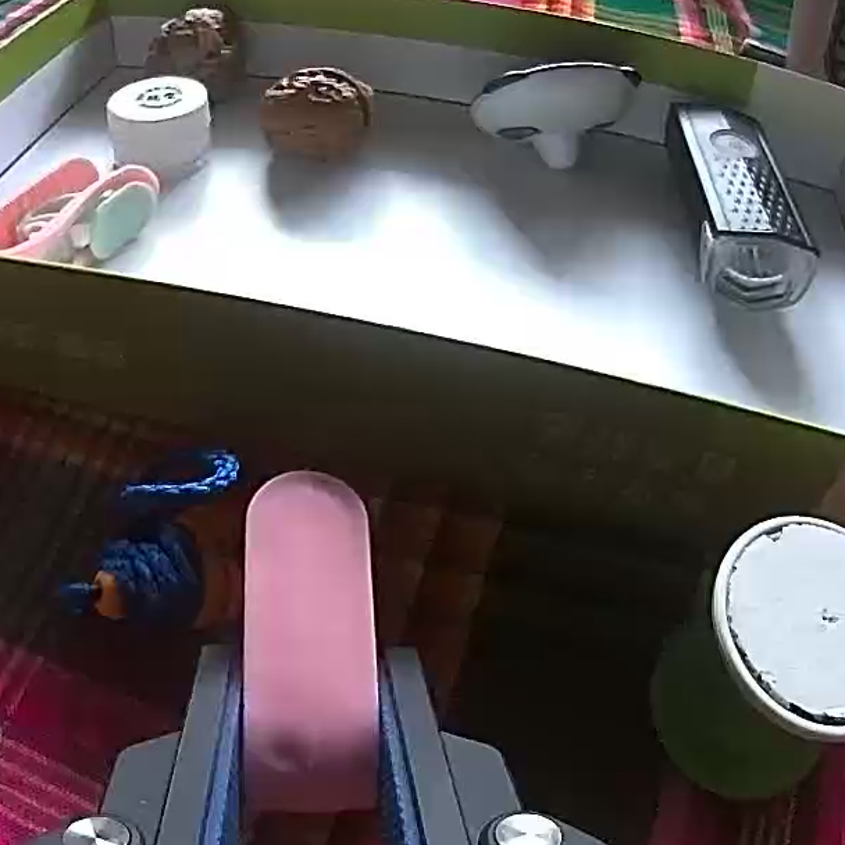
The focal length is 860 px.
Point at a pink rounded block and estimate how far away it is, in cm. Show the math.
Position in the image: (307, 545)
Opposite edges: (307, 471), (312, 812)
Apparent size = √((312 − 307)² + (812 − 471)²) = 341 px
Real size ≈ 4.8 cm
Distance = focal length × real size ÷ apparent size = 860 × 4.8 ÷ 341 = 12.1 cm
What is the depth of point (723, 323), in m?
0.177
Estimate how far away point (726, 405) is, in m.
0.114
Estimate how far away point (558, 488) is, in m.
0.139
